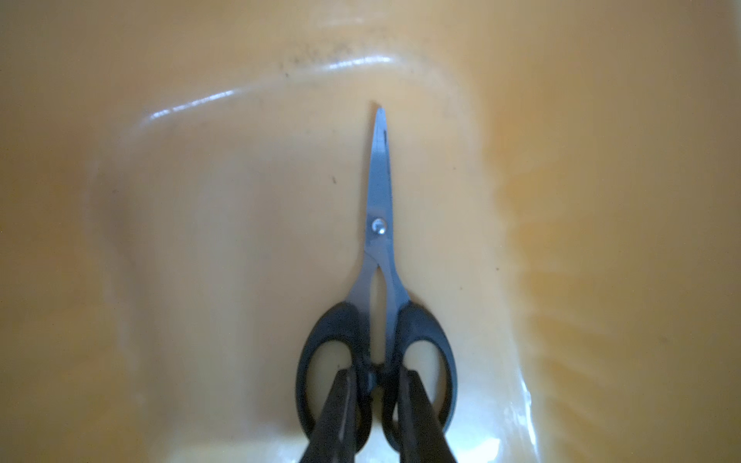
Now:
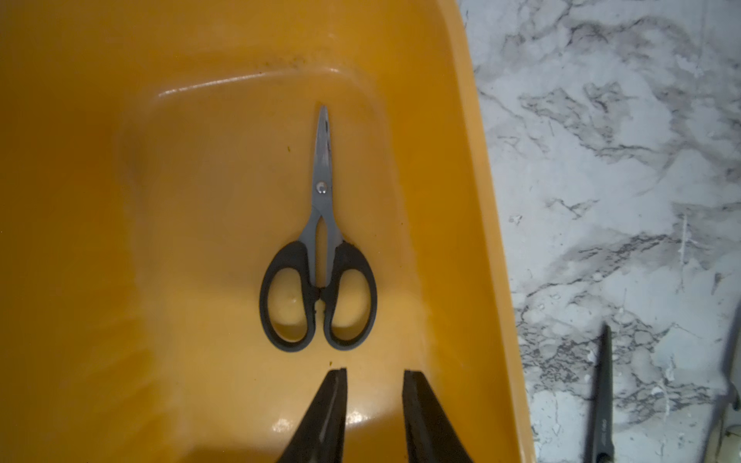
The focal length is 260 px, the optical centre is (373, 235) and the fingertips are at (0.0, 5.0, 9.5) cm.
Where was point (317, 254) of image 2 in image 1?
[372, 318]
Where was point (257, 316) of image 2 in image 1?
[290, 413]
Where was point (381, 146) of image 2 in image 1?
[461, 159]
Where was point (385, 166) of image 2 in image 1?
[466, 186]
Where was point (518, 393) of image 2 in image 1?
out of view
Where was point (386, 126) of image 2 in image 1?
[470, 129]
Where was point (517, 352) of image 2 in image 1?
out of view
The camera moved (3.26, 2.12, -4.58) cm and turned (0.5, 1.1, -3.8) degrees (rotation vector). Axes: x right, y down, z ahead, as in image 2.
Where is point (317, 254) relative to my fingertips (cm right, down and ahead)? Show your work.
Match in image 1: (372, 318)
Lens distortion: small
With the camera's turn undone = (372, 318) rotated by (-0.5, -1.1, 3.8) degrees = (361, 320)
Shift in y = 320 - 254 = 66 px
Pixels from centre = 320 - 235 = 85 px
Depth = (focal length * move down - pixels from centre * move ahead) / shift = (260 * 2.12 - 85 * (-4.58)) / 66 = (551.2 - (-389.3)) / 66 = 940.5 / 66 = 14.2 cm
Right of the camera = (x - centre x) * depth / focal length = (317 - 373) * 14.2 / 260 = -3.1 cm
Down from the camera = (y - centre y) * depth / focal length = (254 - 235) * 14.2 / 260 = 1.0 cm
Offset = (right, down, depth) - fingertips = (-3.1, 1.0, 14.2) - (0.0, 5.0, 9.5) = (-3.1, -4.0, 4.7) cm
Between the fingers? no
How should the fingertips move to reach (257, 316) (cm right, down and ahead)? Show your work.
Match in image 1: (290, 413)
Lens distortion: small
With the camera's turn undone = (290, 413) rotated by (-0.5, -1.1, 3.8) degrees = (272, 411)
Shift in y = 411 - 316 = 95 px
Pixels from centre = 411 - 235 = 176 px
Depth = (focal length * move down - pixels from centre * move ahead) / shift = (260 * 2.12 - 176 * (-4.58)) / 95 = (551.2 - (-806.08)) / 95 = 1357.28 / 95 = 14.3 cm
Right of the camera: about -6.4 cm
Down from the camera: about 4.2 cm
Offset = (right, down, depth) - fingertips = (-6.4, 4.2, 14.3) - (0.0, 5.0, 9.5) = (-6.4, -0.8, 4.8) cm
Between the fingers? no
